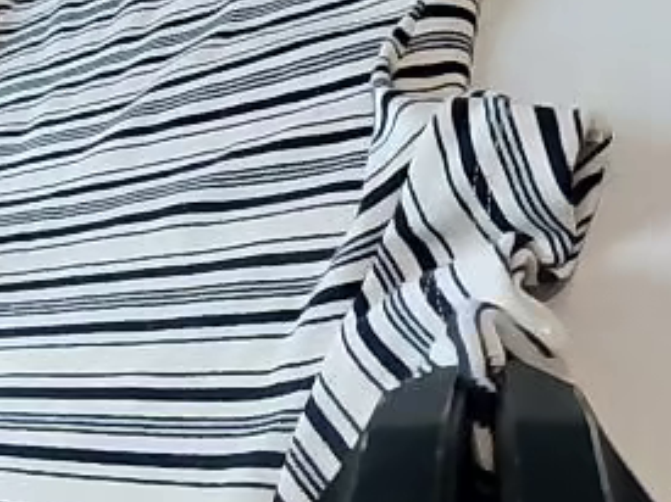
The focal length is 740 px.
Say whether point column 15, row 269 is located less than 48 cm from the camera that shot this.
yes

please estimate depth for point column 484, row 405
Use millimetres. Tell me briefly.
In this image, the depth of point column 484, row 405 is roughly 91 mm.

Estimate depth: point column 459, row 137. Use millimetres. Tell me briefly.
The distance from the camera to point column 459, row 137 is 147 mm.

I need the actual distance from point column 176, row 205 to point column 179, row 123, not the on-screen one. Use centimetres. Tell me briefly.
From point column 176, row 205 to point column 179, row 123 it is 4.1 cm.

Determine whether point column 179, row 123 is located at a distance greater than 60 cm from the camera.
no

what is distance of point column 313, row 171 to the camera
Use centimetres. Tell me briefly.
Point column 313, row 171 lies at roughly 20.6 cm from the camera.

